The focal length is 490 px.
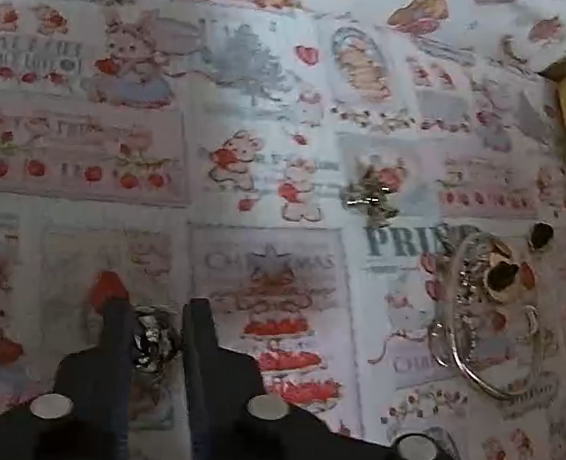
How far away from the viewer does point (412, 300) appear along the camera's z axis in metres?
0.170

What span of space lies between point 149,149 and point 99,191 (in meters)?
0.022

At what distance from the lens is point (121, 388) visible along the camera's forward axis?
8.4cm

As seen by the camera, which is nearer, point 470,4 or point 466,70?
point 470,4

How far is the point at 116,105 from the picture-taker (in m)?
0.145

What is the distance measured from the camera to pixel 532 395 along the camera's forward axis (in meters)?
0.180

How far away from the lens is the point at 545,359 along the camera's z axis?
0.190 m

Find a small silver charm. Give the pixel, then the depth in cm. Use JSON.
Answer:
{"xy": [154, 342], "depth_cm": 12.4}

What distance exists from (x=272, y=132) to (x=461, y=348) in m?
0.105

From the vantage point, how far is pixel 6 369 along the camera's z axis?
0.348 ft

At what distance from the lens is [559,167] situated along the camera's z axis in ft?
0.812

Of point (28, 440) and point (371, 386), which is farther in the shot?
point (371, 386)

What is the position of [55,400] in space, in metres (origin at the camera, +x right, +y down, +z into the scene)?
(-0.037, 0.030, 0.074)

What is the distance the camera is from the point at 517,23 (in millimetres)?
223

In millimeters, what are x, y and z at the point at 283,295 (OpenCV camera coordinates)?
(1, 20, 149)

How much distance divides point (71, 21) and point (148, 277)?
0.312ft

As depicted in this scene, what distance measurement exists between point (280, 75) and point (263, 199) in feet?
0.173

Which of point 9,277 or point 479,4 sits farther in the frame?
point 479,4
